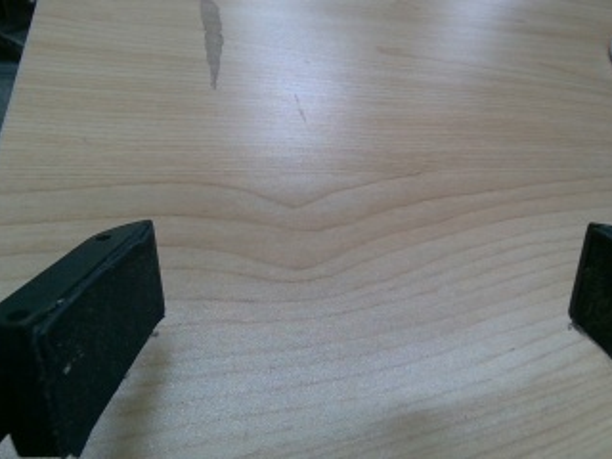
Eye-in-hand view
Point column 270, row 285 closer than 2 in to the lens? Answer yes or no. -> no
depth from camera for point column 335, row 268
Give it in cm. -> It's 13.2 cm away.
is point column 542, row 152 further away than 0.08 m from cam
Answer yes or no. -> yes
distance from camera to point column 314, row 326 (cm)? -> Approximately 11.9 cm.
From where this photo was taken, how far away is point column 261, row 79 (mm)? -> About 184 mm from the camera.
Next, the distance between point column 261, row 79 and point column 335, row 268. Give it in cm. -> ~9.9 cm
